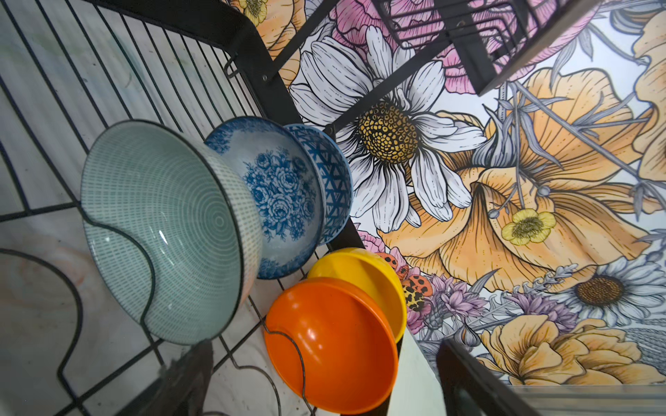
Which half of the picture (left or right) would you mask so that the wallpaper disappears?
right
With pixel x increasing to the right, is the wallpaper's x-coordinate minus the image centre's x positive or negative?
positive
